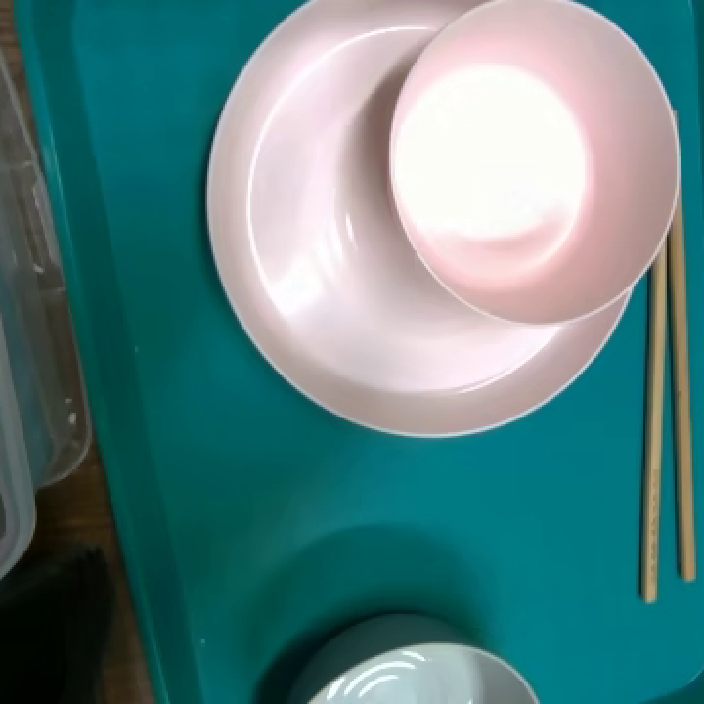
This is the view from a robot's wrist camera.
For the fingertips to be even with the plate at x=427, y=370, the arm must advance 18 centimeters.
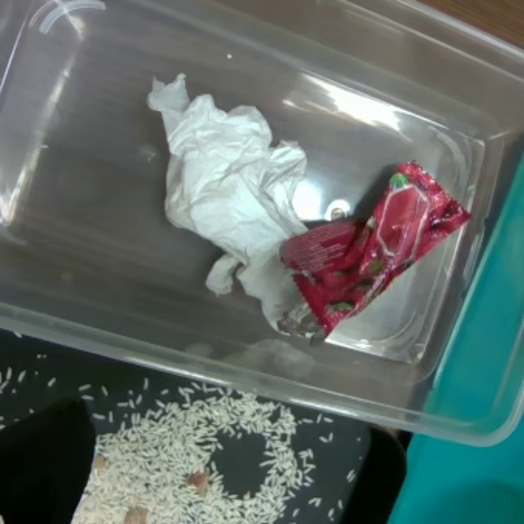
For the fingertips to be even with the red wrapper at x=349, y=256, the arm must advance 19 centimeters.
